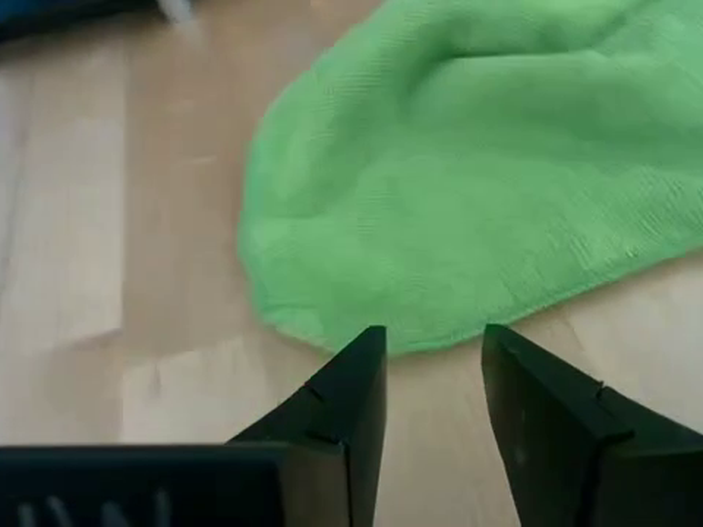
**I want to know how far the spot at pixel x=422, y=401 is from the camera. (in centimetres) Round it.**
14 cm.

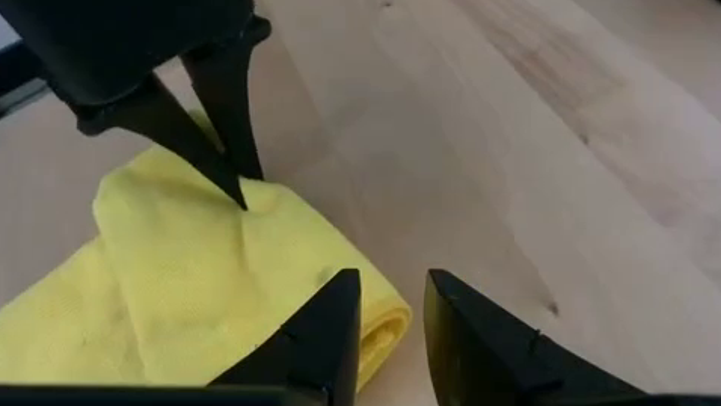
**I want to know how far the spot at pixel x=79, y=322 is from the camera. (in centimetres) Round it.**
22 cm.

